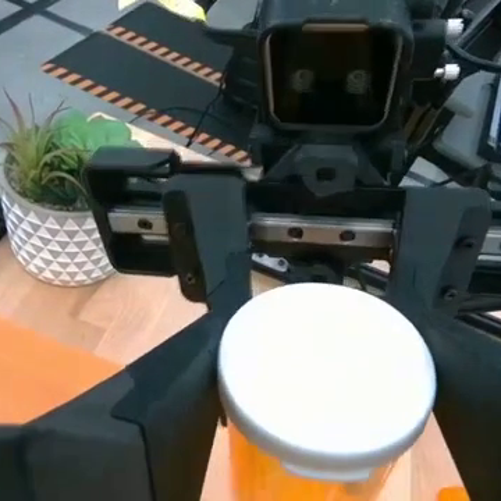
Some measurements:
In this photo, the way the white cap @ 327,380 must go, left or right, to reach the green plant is left.
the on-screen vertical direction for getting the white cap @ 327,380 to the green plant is up
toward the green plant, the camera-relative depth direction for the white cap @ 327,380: farther
